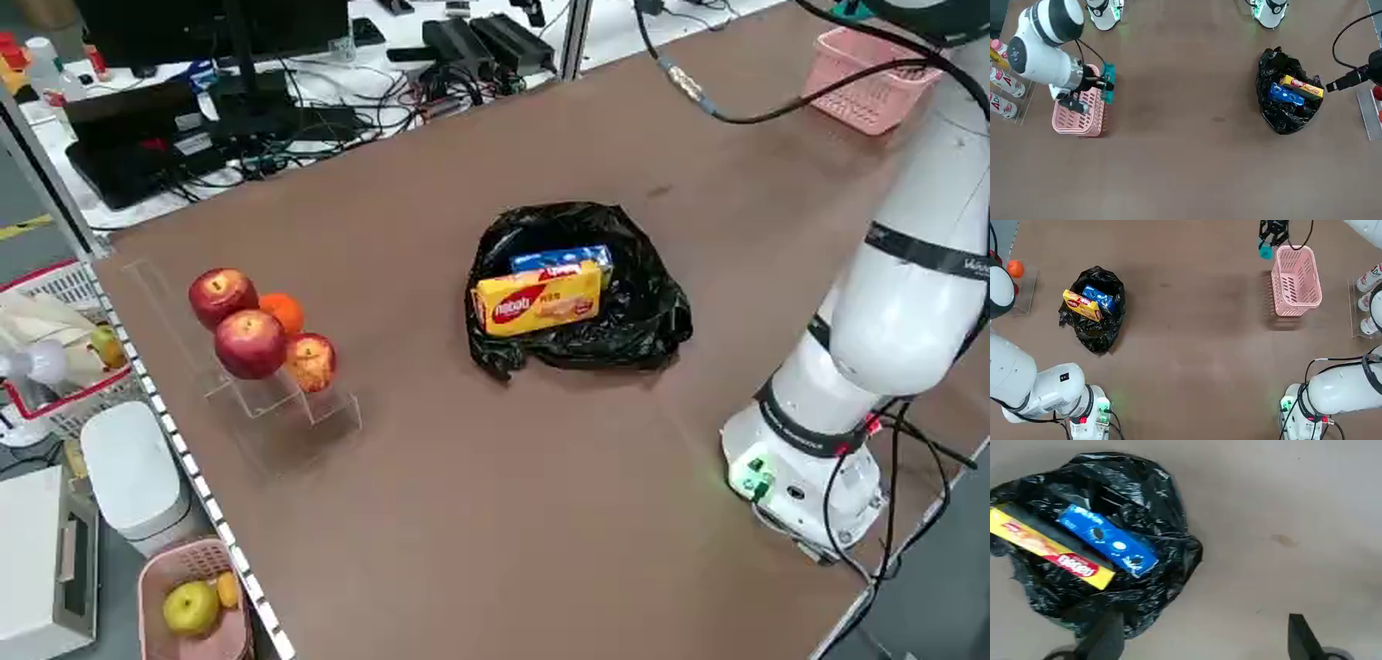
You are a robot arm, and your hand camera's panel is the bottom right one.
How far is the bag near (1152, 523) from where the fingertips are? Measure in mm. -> 331 mm
